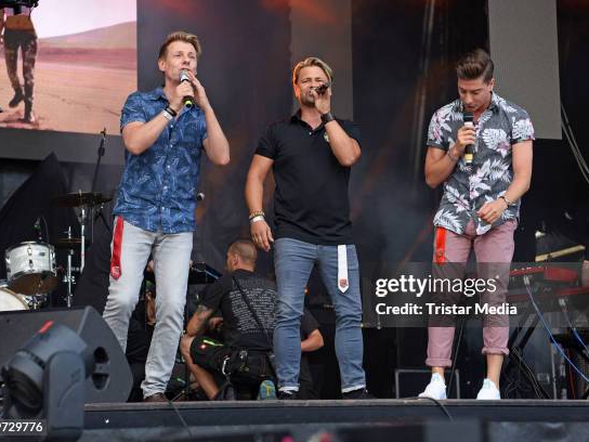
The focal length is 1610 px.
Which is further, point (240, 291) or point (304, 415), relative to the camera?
point (240, 291)

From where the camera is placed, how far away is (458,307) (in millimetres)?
7088

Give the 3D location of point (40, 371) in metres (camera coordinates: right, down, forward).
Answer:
(-0.50, 0.30, 3.19)

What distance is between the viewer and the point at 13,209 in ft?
40.8

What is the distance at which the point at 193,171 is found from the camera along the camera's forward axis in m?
7.07

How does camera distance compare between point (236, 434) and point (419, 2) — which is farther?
point (419, 2)

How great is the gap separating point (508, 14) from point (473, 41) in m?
0.62

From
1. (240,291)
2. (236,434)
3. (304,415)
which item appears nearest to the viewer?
(236,434)

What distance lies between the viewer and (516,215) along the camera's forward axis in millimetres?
7053

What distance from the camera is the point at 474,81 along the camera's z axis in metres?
6.93

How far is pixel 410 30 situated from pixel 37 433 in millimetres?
11179

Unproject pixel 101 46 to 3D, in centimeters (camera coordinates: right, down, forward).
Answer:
(-161, -146, 1341)

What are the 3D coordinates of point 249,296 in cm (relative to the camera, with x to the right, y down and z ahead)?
(-26, 43, 918)

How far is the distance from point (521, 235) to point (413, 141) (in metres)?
1.96

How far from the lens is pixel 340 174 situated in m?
7.33

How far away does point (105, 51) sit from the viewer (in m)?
13.4

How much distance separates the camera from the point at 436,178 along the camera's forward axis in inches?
281

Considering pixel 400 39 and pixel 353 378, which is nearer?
pixel 353 378

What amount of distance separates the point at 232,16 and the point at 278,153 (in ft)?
23.4

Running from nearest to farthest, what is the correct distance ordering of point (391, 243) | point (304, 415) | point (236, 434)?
point (236, 434), point (304, 415), point (391, 243)

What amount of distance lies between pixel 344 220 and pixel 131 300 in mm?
1112

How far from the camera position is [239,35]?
14.3m

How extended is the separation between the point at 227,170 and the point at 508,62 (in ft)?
9.90
